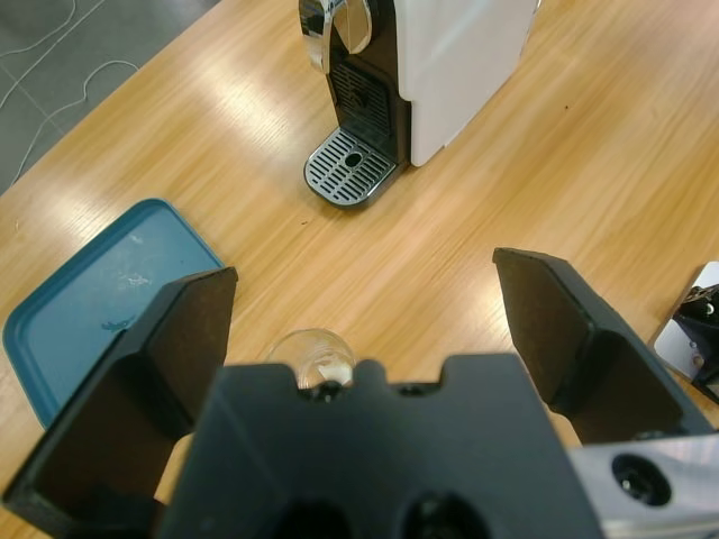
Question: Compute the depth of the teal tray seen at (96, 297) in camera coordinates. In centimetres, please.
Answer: That's 36.8 centimetres.

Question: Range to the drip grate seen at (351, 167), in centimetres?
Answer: About 34.9 centimetres from the camera.

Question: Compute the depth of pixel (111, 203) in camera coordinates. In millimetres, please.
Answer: That's 402 millimetres.

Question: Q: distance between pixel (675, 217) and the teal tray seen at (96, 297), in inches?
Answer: Looks like 24.0 inches.

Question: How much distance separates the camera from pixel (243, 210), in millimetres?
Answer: Maybe 380 millimetres.

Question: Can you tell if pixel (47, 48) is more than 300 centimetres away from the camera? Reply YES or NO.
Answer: NO

